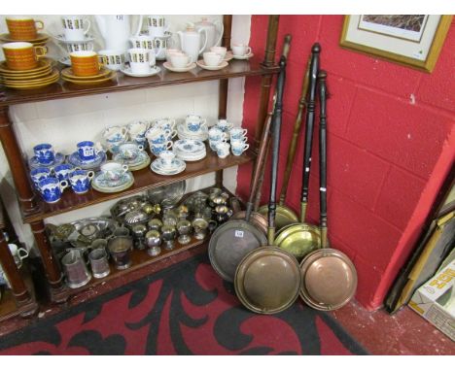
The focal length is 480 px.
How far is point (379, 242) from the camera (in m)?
1.861
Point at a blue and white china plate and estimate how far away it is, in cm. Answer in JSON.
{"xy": [111, 185], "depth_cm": 183.9}
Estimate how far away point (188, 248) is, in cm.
222.8
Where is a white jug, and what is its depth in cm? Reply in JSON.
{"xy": [117, 31], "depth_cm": 174.5}
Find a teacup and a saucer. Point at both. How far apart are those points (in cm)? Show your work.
Teacup: at (23, 27), depth ≈ 157.6 cm
Saucer: at (65, 41), depth ≈ 167.8 cm
Offset across the image ≈ 10.3 cm
Depth offset = 167.8 - 157.6 = 10.2 cm
Straight-line distance = sqrt(offset across the image^2 + depth offset^2) = sqrt(10.3^2 + 10.2^2) = 14.5 cm
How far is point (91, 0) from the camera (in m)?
1.687
